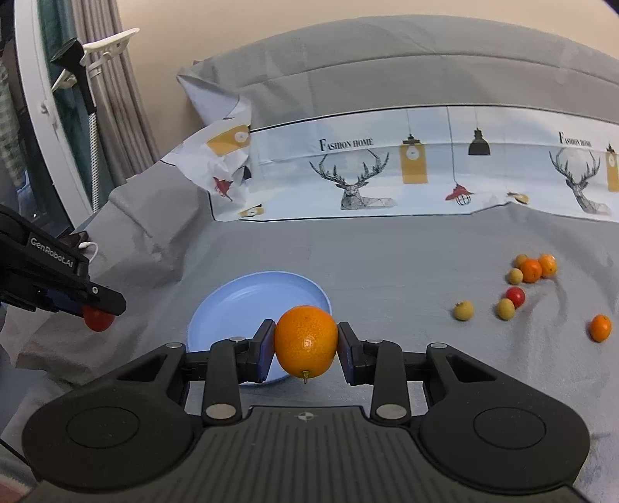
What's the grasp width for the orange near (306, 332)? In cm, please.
Approx. 2.9 cm.
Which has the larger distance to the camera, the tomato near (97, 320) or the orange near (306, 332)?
The tomato.
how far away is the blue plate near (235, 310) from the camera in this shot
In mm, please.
Approx. 408 mm.
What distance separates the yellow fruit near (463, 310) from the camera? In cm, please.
Approx. 32.5 cm.
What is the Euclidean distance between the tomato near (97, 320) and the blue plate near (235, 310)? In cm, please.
Approx. 23.5 cm.
